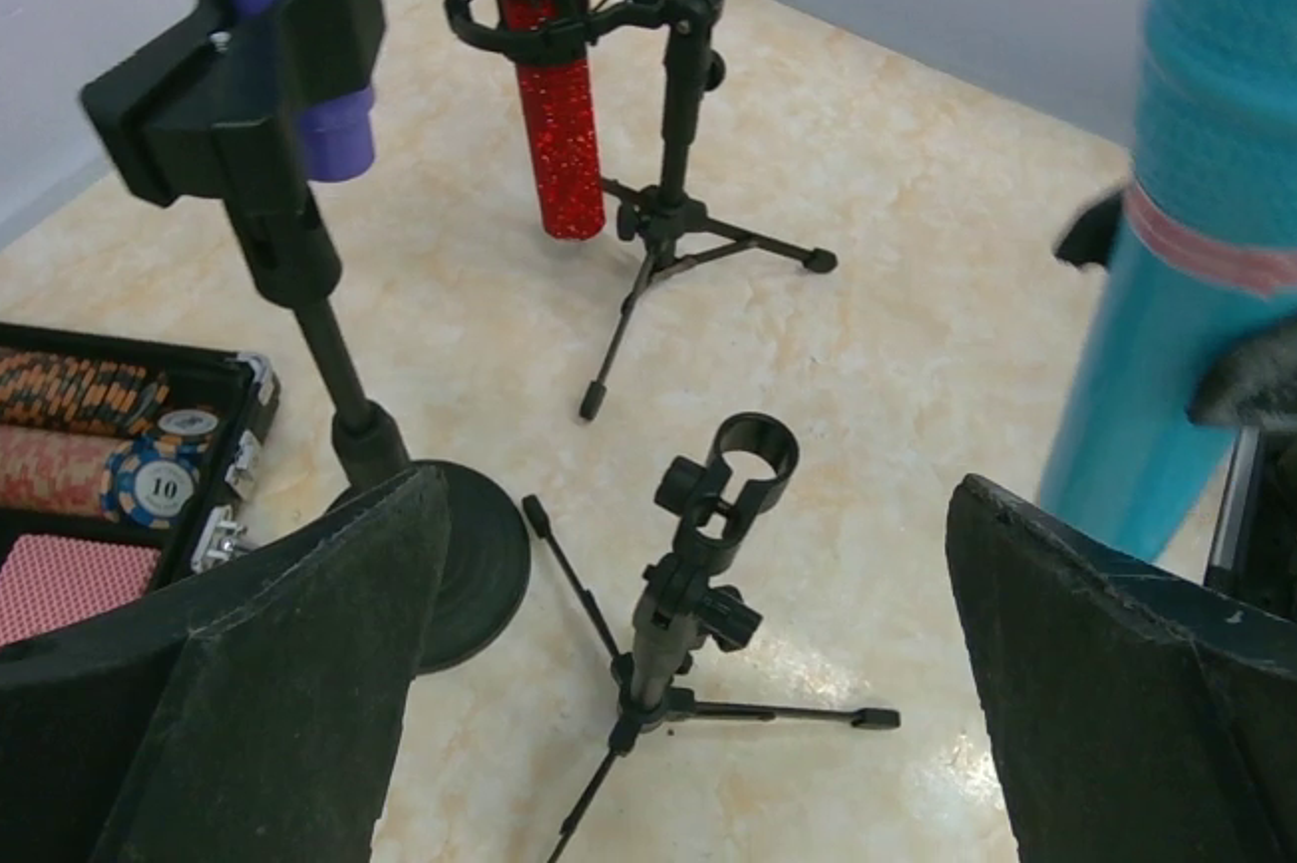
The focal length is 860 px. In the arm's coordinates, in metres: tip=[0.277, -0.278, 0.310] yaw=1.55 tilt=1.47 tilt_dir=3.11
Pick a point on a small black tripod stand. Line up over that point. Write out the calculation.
Small black tripod stand: pixel (689, 613)
Going straight down, the gripper lands at: (645, 791)
Offset right in the picture ≈ 0.008 m
Offset up in the picture ≈ 0.017 m
Picture right, in the arm's axes = (cos(yaw), sin(yaw)) = (cos(1.55), sin(1.55)) = (0.021, 1.000)
Picture up, in the arm's axes = (-sin(yaw), cos(yaw)) = (-1.000, 0.021)
Move = offset right × picture right + offset up × picture up = 0.008 × (0.021, 1.000) + 0.017 × (-1.000, 0.021) = (-0.017, 0.008) m
New position = tip + move = (0.277, -0.278) + (-0.017, 0.008) = (0.260, -0.270) m
Distance to move = √((-0.017)² + 0.008²) = 0.019 m
Lined up to begin with (within 0.02 m)? 0.019 < 0.02, so yes
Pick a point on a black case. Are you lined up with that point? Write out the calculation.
Black case: pixel (225, 380)
Going straight down, the gripper lands at: (645, 791)
Offset right in the picture ≈ -0.228 m
Offset up in the picture ≈ 0.187 m
Picture right, in the arm's axes = (cos(yaw), sin(yaw)) = (cos(1.55), sin(1.55)) = (0.021, 1.000)
Picture up, in the arm's axes = (-sin(yaw), cos(yaw)) = (-1.000, 0.021)
Move = offset right × picture right + offset up × picture up = -0.228 × (0.021, 1.000) + 0.187 × (-1.000, 0.021) = (-0.192, -0.224) m
New position = tip + move = (0.277, -0.278) + (-0.192, -0.224) = (0.085, -0.502) m
Distance to move = √((-0.192)² + (-0.224)²) = 0.295 m
Lined up (within 0.02 m)? 0.295 ≥ 0.02, so no
